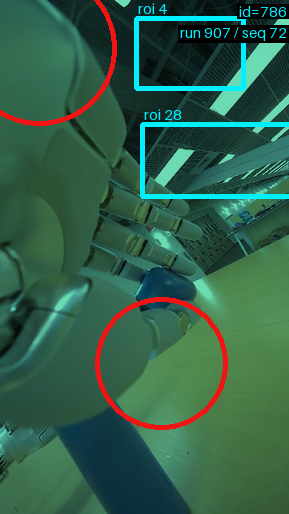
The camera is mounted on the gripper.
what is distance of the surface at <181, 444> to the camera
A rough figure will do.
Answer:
around 0.3 m
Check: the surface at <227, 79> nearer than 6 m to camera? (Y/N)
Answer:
Y
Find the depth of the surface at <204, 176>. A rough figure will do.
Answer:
around 4.7 m
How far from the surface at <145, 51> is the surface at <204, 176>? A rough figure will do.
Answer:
around 3.3 m
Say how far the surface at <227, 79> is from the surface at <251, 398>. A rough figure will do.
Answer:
around 3.4 m
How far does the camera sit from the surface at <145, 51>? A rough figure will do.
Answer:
around 1.8 m
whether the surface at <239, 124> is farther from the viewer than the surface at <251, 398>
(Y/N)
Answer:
Y
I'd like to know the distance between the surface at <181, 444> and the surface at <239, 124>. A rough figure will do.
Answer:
around 4.7 m
